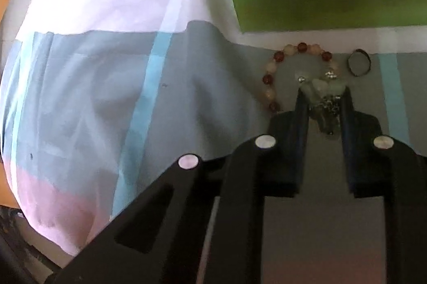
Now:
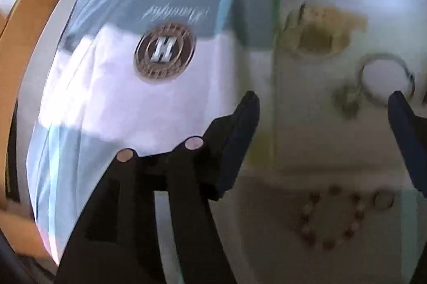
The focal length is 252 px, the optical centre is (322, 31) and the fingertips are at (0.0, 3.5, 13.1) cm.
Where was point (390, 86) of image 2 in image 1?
out of view
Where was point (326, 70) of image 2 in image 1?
out of view
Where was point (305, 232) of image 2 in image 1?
[267, 97]
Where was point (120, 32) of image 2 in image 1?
out of view
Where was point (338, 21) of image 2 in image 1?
out of view
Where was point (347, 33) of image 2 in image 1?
out of view
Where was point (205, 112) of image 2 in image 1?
out of view
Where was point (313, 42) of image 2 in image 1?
out of view
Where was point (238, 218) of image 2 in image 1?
[197, 79]
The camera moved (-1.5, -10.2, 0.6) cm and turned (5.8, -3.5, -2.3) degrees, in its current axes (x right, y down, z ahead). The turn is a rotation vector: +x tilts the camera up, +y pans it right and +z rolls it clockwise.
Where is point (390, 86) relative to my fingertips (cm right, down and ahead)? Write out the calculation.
In image 1: out of view, so can't triangulate
Depth ≈ 24.4 cm
Right of the camera ≈ 6.9 cm
Down from the camera ≈ 5.6 cm
From the fingertips = (right, down, depth) − fingertips = (6.9, 5.6, 24.4) − (0.0, 3.5, 13.1) = (6.9, 2.1, 11.3) cm
Would the fingertips close on that exact spot? no
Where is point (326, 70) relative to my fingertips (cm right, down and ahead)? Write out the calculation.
In image 1: out of view, so can't triangulate
Depth ≈ 24.9 cm
Right of the camera = (x − centre x) × depth / focal length = (326 − 322) × 24.9 / 252 = 0.4 cm
Down from the camera = (y − centre y) × depth / focal length = (70 − 31) × 24.9 / 252 = 3.9 cm
From the fingertips = (right, down, depth) − fingertips = (0.4, 3.9, 24.9) − (0.0, 3.5, 13.1) = (0.4, 0.4, 11.8) cm
Would the fingertips close on that exact spot? no
